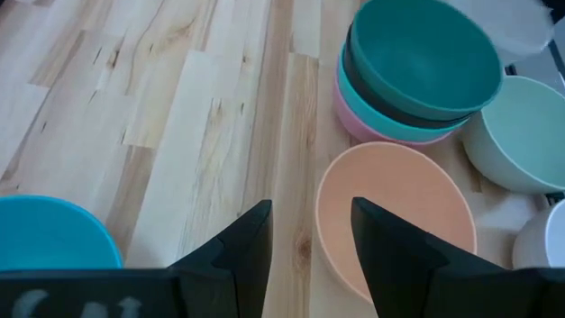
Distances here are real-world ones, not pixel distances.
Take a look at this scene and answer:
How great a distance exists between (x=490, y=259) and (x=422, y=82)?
8.73 inches

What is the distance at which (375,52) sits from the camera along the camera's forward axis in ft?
1.13

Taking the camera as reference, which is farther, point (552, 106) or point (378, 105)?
point (552, 106)

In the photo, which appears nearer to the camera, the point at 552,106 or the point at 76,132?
the point at 76,132

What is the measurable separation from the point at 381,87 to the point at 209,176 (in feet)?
0.64

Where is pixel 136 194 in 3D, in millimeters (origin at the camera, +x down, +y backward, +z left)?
(35, -292, 147)

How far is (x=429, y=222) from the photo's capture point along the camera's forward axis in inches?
11.35

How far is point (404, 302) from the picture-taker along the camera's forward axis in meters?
0.07

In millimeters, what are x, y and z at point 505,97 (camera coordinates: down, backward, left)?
(-80, -376, -290)

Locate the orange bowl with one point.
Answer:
[395, 209]

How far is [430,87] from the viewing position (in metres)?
0.35

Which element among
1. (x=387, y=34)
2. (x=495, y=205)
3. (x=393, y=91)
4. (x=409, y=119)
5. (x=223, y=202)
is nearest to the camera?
(x=393, y=91)

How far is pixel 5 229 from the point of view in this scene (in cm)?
21.6

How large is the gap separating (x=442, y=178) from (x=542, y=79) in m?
0.39

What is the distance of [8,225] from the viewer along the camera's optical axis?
8.44 inches

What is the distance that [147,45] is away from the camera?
1.216 feet

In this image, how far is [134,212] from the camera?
285 mm

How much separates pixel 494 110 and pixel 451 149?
0.08 m
